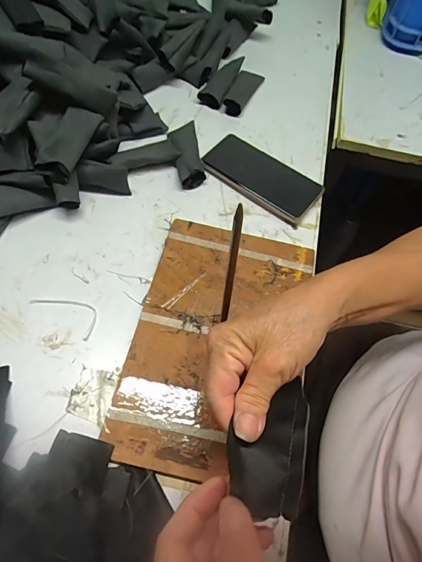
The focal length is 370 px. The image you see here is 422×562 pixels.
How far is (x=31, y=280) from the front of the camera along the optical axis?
417 mm

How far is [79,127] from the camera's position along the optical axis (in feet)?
1.47

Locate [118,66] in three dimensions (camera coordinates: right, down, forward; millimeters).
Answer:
(-134, -311, 536)

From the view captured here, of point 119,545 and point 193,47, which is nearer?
point 119,545

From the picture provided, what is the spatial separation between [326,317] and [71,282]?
0.29 m

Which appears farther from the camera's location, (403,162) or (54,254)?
(403,162)

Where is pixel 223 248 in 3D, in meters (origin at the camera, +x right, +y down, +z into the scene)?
(0.016, -0.039, 0.442)

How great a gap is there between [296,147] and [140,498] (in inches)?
18.98

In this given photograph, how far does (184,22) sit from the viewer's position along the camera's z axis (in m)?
0.61

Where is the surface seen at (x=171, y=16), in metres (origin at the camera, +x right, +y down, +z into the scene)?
(-0.063, -0.422, 0.589)

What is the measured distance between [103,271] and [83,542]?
0.26 metres

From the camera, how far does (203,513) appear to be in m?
0.20

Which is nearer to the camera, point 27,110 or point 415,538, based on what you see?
point 415,538

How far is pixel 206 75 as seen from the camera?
586 mm

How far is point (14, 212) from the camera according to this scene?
43.9 cm

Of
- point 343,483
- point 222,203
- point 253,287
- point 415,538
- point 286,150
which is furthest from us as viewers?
point 286,150

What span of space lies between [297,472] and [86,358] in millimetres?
245

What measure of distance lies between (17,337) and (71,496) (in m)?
0.17

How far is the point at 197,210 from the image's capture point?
0.48 metres

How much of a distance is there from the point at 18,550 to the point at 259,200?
0.43m

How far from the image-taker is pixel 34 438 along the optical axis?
0.34 metres

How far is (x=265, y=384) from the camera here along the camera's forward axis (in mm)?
228

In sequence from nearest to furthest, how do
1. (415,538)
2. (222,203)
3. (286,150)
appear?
1. (415,538)
2. (222,203)
3. (286,150)
